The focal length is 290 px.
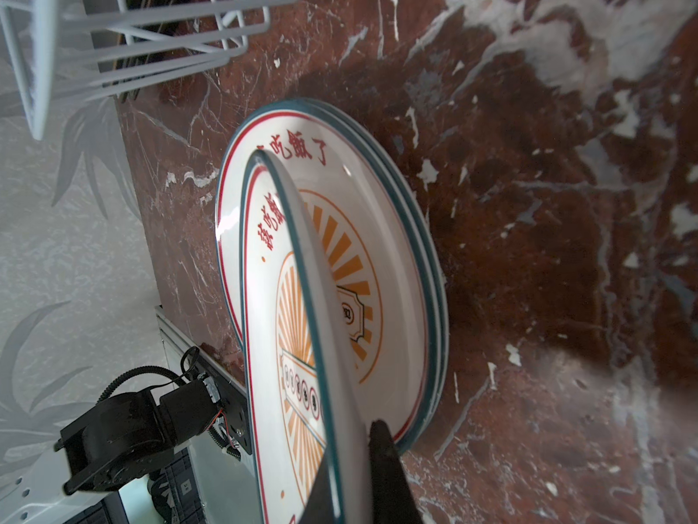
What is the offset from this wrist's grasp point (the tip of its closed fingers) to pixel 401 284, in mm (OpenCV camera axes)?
(20, -43, 27)

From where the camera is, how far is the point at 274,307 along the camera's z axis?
0.20m

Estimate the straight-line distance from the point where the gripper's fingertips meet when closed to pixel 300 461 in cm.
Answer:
9.8

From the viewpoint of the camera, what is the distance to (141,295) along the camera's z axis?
627mm

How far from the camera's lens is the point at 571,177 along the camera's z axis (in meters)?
0.10

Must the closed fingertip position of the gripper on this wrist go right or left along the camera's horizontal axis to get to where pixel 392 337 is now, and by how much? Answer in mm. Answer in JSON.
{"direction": "right", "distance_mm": 19}

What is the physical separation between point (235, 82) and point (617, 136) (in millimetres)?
238

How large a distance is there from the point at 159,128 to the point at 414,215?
0.40 meters

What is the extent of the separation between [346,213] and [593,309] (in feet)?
0.35

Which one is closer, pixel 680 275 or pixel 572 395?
pixel 680 275

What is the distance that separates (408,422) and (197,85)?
310 mm

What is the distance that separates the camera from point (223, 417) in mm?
406

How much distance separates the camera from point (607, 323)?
0.10 meters

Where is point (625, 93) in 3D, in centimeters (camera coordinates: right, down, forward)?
(8.0, -4.6, 8.4)

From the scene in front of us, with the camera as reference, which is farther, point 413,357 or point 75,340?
point 75,340

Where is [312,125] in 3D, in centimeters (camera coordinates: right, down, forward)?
(-1.7, -5.9, 13.8)

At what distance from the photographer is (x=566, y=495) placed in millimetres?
119

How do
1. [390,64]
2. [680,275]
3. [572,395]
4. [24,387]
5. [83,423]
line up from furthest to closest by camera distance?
[24,387], [83,423], [390,64], [572,395], [680,275]

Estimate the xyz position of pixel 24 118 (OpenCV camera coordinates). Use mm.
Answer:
(-518, -216, 485)

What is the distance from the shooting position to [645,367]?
0.305ft

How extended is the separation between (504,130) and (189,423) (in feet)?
1.45

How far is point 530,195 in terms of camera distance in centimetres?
10.6

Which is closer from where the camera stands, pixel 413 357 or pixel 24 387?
pixel 413 357

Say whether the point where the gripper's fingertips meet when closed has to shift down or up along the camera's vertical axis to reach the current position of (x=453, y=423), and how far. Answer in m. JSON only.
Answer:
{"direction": "down", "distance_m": 0.028}

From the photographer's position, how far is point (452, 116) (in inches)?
4.72

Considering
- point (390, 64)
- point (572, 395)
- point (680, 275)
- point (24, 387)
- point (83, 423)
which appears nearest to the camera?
point (680, 275)

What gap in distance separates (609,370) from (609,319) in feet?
0.06
